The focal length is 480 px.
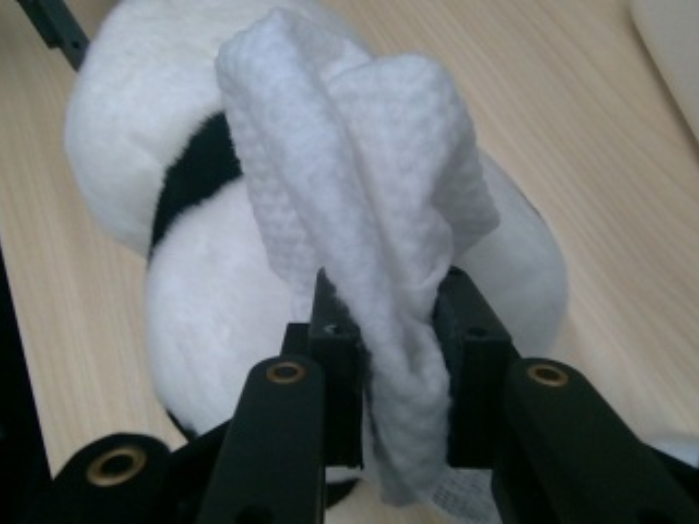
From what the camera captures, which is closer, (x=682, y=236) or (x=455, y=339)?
(x=455, y=339)

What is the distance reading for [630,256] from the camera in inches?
9.63

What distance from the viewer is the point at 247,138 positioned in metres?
0.097

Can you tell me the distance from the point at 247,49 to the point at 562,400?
8.2 cm

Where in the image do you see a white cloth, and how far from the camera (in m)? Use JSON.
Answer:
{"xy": [359, 197], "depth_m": 0.086}

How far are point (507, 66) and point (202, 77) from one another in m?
0.213

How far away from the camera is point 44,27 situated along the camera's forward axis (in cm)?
19.3

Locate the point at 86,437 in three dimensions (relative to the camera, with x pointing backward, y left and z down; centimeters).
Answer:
(-22.2, 12.5, 8.4)

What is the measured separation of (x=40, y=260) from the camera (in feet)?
0.857

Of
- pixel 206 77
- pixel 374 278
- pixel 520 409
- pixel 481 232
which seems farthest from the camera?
pixel 206 77

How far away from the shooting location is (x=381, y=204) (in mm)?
92

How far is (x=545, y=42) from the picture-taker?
304 millimetres

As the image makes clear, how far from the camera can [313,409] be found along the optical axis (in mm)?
62

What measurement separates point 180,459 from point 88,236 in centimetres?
24.4

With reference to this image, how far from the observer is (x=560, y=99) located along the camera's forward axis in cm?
28.6

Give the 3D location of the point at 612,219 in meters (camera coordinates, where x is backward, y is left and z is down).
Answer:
(-0.253, -0.139, -0.023)

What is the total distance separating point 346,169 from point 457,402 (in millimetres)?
45

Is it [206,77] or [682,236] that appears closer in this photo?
[206,77]
